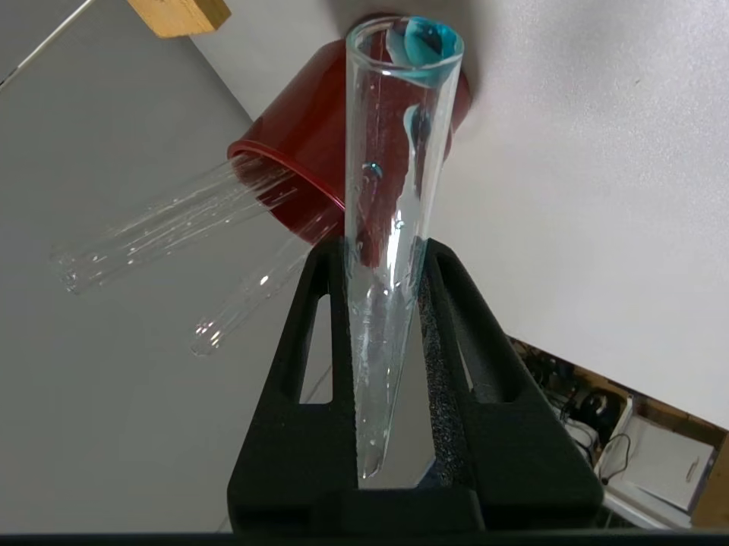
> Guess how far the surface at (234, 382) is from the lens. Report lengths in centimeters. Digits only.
49.3
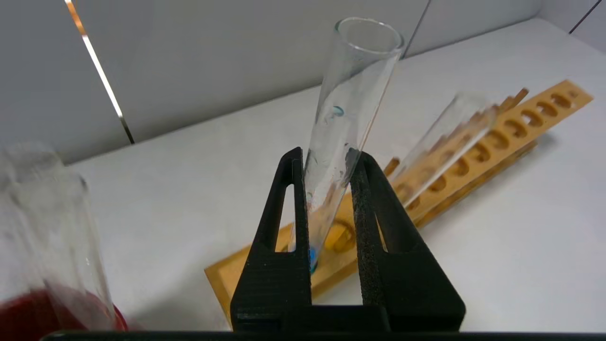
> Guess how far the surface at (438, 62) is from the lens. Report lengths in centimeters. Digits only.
49.6
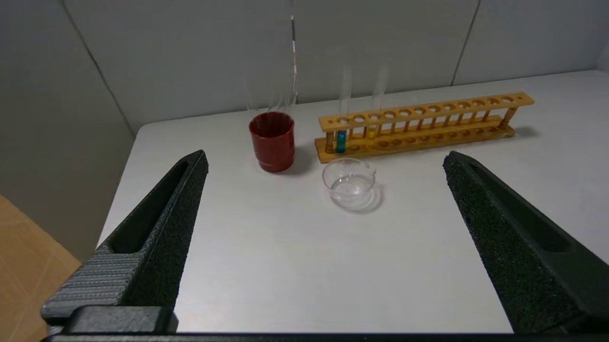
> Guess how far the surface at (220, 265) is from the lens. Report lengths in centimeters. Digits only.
45.0
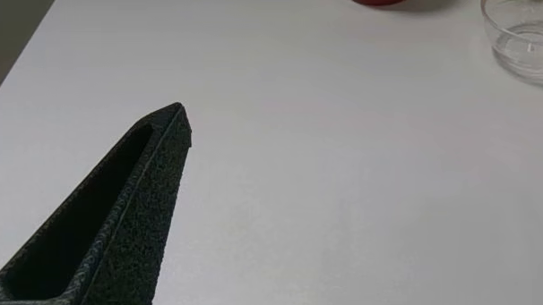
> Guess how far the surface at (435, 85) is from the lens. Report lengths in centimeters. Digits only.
41.6
